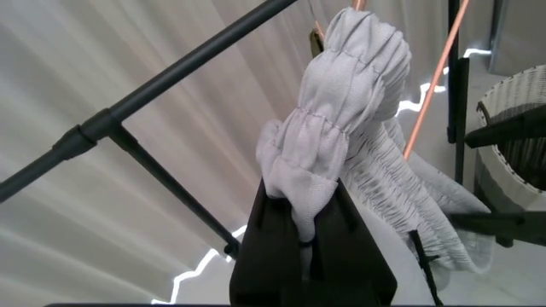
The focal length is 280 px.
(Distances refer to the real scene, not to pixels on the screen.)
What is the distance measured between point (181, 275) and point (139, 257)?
0.952 feet

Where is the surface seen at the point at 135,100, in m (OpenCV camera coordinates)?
(-0.192, -0.075, 0.383)

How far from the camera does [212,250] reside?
1.475 metres

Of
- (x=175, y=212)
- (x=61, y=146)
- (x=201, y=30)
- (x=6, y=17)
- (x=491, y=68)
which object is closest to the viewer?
(x=61, y=146)

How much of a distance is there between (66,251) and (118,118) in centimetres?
102.0

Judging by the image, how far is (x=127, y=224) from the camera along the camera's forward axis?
3.868 feet

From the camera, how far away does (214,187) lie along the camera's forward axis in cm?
133.1

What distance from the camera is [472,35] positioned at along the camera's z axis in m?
1.589

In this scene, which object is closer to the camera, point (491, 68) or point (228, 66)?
point (228, 66)

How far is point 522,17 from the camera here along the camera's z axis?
1.407 meters

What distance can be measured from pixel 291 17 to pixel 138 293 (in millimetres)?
1482

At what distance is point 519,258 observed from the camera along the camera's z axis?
1.016m

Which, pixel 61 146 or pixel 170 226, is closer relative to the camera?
pixel 61 146

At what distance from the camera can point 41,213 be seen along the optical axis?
3.207 feet

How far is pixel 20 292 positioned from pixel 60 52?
37.26 inches

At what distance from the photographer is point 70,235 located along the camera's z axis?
107.0 centimetres

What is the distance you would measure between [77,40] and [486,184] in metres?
1.403

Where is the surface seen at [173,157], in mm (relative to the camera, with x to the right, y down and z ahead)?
(-414, 13, 1154)

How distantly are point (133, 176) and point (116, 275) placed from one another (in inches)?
20.76

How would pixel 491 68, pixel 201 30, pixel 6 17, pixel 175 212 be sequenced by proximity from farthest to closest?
pixel 491 68 → pixel 175 212 → pixel 201 30 → pixel 6 17

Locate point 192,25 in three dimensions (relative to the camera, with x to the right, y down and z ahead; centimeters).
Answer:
(-26.4, -42.4, 90.2)

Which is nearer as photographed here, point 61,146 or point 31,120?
point 61,146

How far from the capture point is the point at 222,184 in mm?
1343
